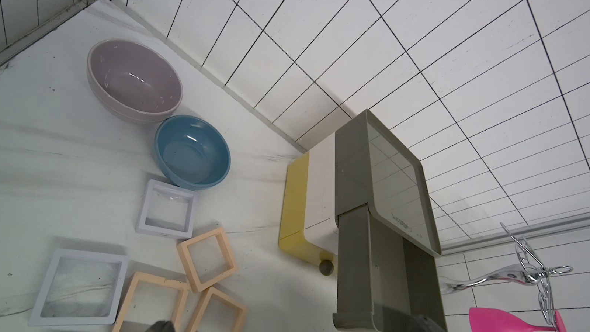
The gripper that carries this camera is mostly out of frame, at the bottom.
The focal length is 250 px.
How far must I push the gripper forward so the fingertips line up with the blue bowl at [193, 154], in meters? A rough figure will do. 0.34m
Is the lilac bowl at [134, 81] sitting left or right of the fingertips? Left
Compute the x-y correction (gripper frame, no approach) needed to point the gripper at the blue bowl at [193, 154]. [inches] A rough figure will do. Left: 6in, down: 2in
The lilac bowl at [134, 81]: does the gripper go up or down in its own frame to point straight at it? Up
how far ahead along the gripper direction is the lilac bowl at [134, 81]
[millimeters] 361mm
